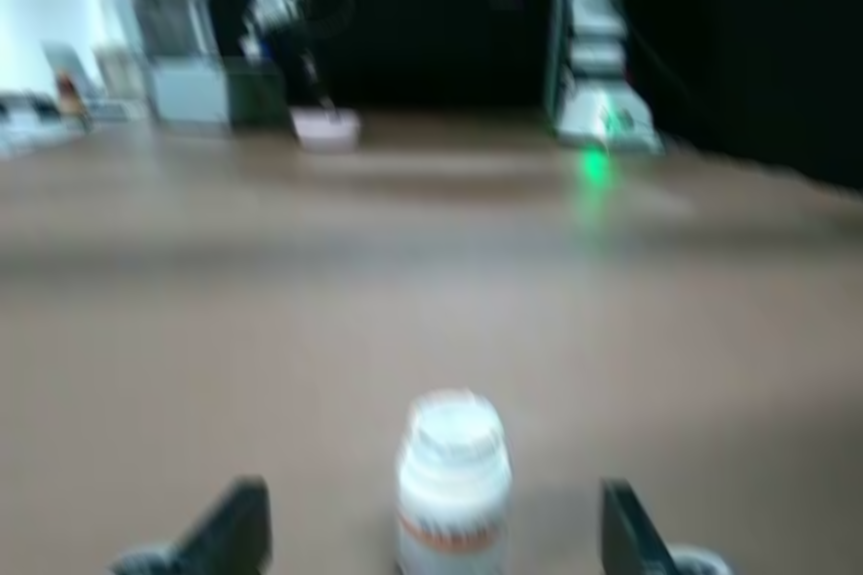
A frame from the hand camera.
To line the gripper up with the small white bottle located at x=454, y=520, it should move 0.2 inches to the right and 0.4 inches down.
